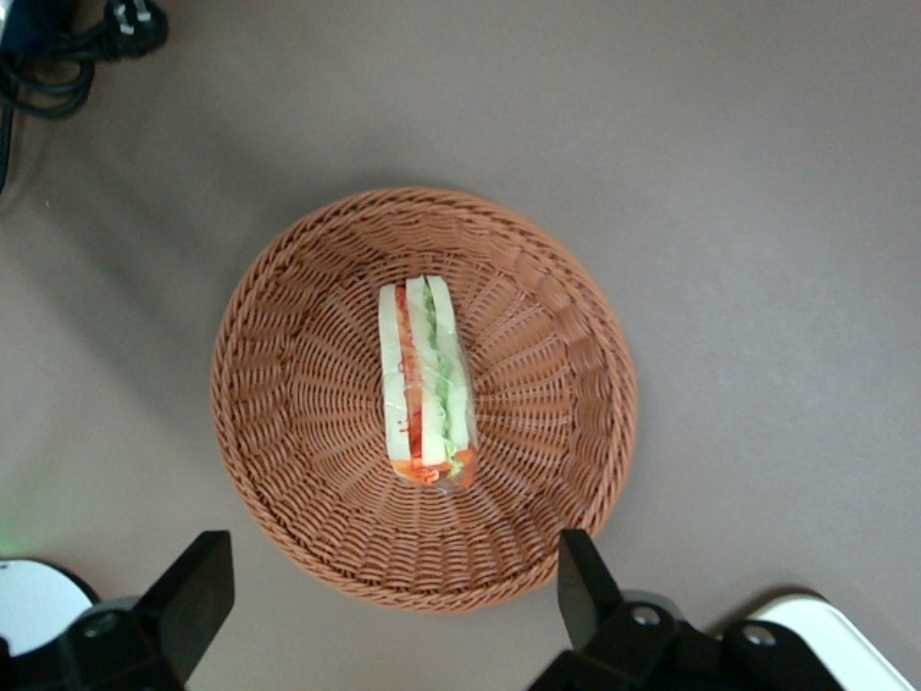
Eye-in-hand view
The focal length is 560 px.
(1) 0.039 meters of clearance, enough for the sandwich at (423, 385)?
Solution: No
(2) What depth does the camera see the basket at (288, 362) at (m)?
Solution: 0.428 meters
(3) Distance from the sandwich at (423, 385) to the basket at (288, 362) (m)?
Solution: 0.155 meters
(4) What's the depth of the sandwich at (423, 385) in this frame (m)?
Solution: 0.322 meters
